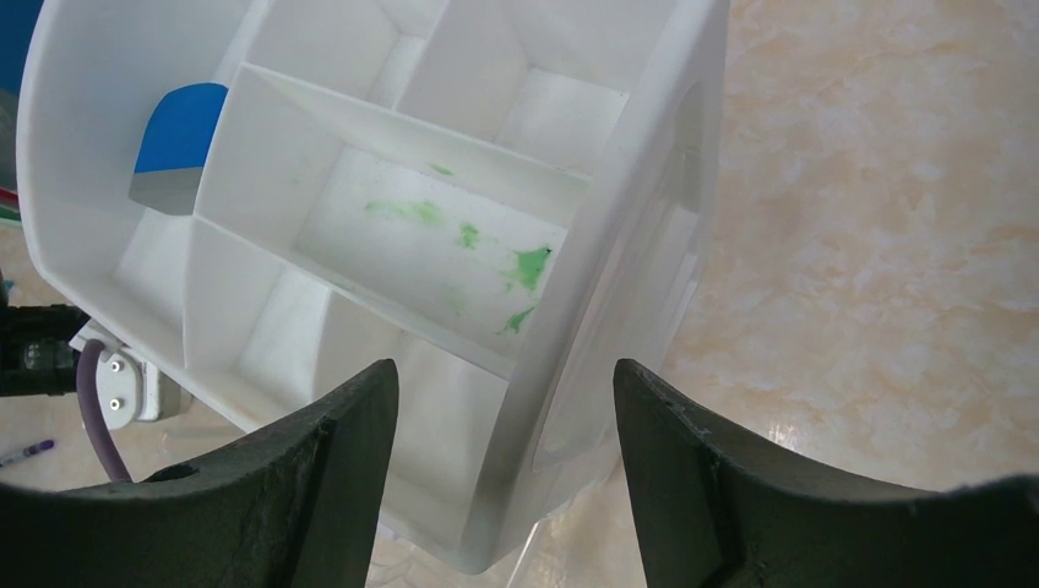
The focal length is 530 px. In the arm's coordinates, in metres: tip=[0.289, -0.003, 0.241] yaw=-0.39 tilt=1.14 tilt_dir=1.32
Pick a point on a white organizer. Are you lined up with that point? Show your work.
White organizer: at (449, 221)
Where the gripper would land if lowered straight down: (611, 409)
Gap right in the picture ≈ -0.029 m
Gap up in the picture ≈ 0.056 m
Picture right, in the arm's axes = (cos(yaw), sin(yaw)) = (cos(-0.39), sin(-0.39)) = (0.925, -0.380)
Picture up, in the arm's axes = (-sin(yaw), cos(yaw)) = (0.380, 0.925)
Move = gap right × picture right + gap up × picture up = -0.029 × (0.925, -0.380) + 0.056 × (0.380, 0.925) = (-0.006, 0.063) m
New position = tip + move = (0.289, -0.003) + (-0.006, 0.063) = (0.283, 0.060) m
Distance to move = √((-0.006)² + 0.063²) = 0.063 m
Lined up (within 0.02 m)? 0.063 ≥ 0.02, so no
